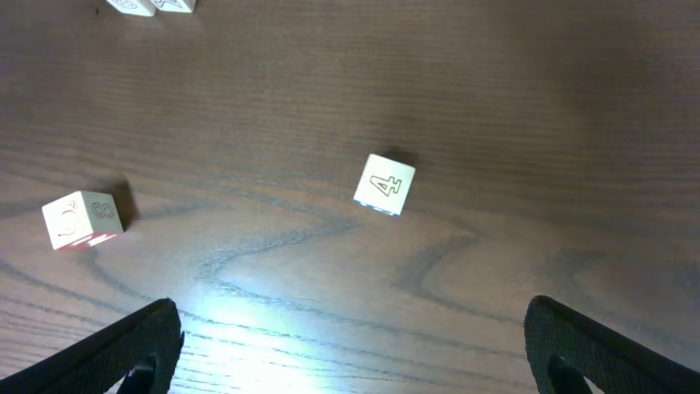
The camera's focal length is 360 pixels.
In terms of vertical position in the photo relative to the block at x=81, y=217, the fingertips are further down.
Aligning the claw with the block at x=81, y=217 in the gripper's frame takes 174 mm to the left and 37 mm down.
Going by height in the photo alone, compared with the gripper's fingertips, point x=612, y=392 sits lower.
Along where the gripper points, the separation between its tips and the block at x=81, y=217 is 130 mm.
